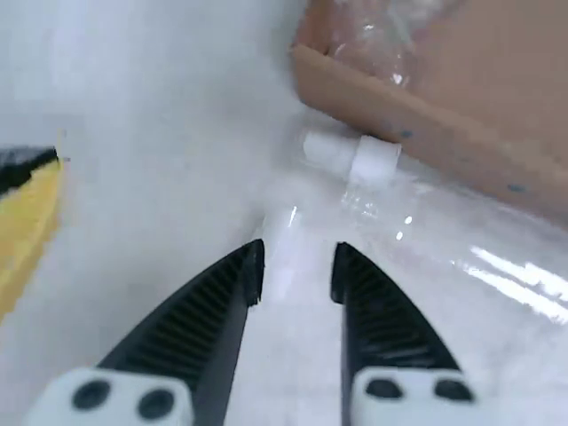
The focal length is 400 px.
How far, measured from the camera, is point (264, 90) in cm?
24.5

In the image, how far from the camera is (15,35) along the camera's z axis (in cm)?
25.1

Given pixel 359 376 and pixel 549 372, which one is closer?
pixel 359 376

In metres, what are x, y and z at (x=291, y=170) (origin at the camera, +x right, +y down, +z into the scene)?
(-0.002, -0.026, 0.240)

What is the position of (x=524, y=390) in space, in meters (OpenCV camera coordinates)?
(0.127, 0.098, 0.222)

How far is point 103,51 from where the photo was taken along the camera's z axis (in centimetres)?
25.0

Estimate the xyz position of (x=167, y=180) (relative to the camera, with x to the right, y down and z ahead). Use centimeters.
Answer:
(-7.7, -2.0, 24.4)

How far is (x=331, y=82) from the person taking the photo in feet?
0.614

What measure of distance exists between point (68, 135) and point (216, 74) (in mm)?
99

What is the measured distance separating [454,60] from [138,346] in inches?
9.31

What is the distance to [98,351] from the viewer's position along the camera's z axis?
245mm

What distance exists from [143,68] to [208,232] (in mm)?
109

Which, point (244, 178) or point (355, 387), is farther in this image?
point (244, 178)

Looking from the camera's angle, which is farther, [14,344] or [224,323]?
[14,344]

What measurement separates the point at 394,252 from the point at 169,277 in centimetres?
13.6

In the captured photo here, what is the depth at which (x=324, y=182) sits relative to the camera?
0.239 meters

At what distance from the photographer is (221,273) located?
0.404ft

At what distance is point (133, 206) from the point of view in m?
0.246

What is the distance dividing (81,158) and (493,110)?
9.96 inches

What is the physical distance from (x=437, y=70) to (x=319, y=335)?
0.569 ft

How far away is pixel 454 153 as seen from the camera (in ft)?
0.656
